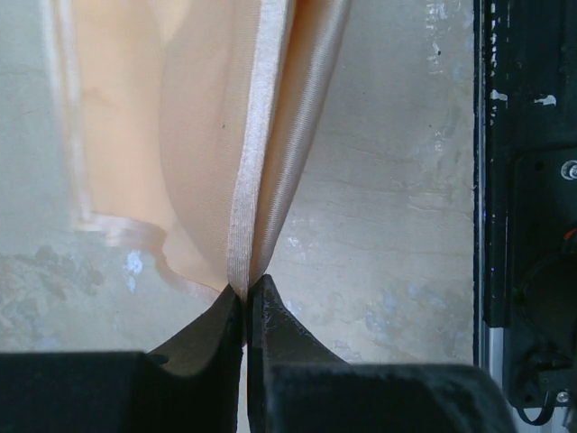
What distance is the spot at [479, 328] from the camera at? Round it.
30 cm

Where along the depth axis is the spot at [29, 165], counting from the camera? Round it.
28 cm

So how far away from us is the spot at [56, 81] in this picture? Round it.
27 cm

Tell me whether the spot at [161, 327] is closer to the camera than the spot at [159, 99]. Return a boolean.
False

